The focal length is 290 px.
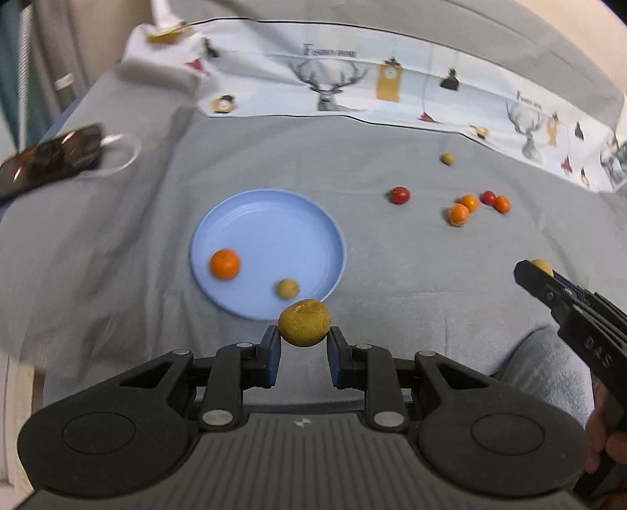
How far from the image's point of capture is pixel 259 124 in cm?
52.8

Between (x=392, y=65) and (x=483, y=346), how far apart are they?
63.0 centimetres

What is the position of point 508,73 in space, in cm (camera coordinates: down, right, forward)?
(-51.4, 55.4, 52.6)

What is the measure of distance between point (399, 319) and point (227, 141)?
0.418m

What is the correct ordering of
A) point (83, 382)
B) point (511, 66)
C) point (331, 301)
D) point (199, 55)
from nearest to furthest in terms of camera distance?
point (83, 382) → point (331, 301) → point (199, 55) → point (511, 66)

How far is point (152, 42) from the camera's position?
377 mm

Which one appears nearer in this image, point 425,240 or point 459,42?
point 425,240

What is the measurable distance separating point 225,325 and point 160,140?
27.0cm

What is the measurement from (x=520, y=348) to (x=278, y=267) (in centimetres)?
39.7

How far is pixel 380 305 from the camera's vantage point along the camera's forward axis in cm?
37.1

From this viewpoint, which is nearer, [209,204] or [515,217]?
[209,204]

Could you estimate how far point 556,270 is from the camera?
43.6cm

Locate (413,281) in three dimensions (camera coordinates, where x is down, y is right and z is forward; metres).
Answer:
(0.028, 0.153, 0.394)

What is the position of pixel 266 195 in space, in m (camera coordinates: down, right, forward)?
(-0.097, -0.057, 0.415)

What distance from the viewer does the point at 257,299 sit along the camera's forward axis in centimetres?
34.8

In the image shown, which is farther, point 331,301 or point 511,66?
point 511,66

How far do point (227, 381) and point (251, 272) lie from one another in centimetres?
29.3

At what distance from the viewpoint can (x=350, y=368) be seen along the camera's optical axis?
0.096 m

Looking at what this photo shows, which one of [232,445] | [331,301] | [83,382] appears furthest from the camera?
[331,301]

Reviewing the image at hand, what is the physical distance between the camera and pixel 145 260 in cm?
34.7

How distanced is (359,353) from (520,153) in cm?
86.0

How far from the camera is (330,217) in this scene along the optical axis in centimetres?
40.0

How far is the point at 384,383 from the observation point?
7.6cm
